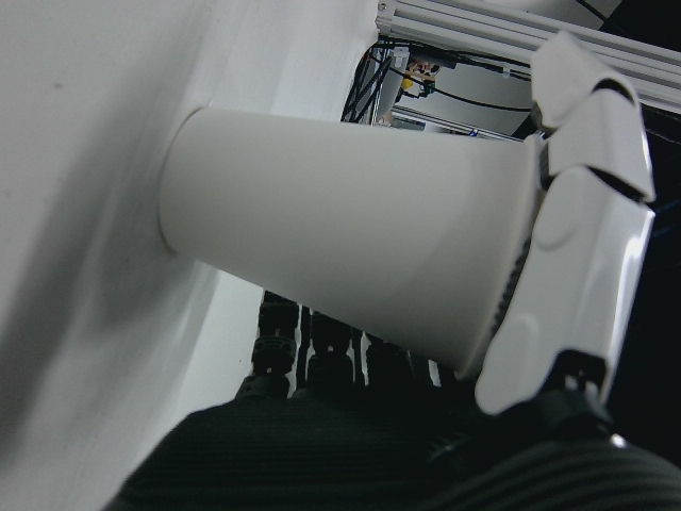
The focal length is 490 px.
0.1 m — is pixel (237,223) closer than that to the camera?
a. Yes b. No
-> b
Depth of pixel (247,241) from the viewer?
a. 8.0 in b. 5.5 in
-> b
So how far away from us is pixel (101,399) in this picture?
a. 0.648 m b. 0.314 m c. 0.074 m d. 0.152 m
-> d
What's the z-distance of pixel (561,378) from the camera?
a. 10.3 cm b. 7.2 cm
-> b
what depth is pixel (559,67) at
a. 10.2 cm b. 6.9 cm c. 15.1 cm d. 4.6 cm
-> a
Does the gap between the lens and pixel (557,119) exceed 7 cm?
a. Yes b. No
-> a
